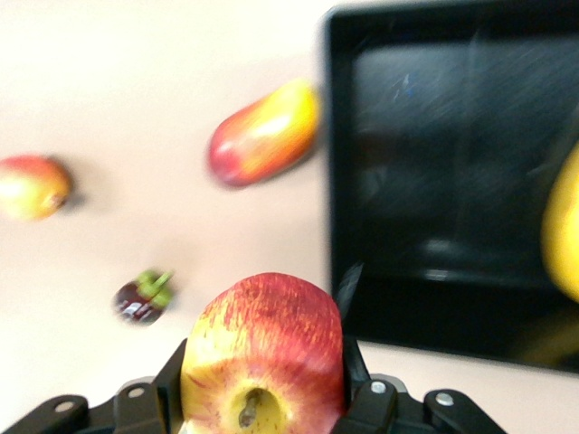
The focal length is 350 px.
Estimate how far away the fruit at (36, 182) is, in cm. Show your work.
Real size ≈ 7.5 cm
Opposite edges: (36, 155), (36, 220)
Size in the image = 220 − 155 = 65 px
Distance = focal length × real size / size in the image = 350 × 7.5 / 65 = 40.4 cm
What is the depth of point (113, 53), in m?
0.353
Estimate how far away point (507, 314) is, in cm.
29.4
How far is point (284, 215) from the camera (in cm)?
37.1
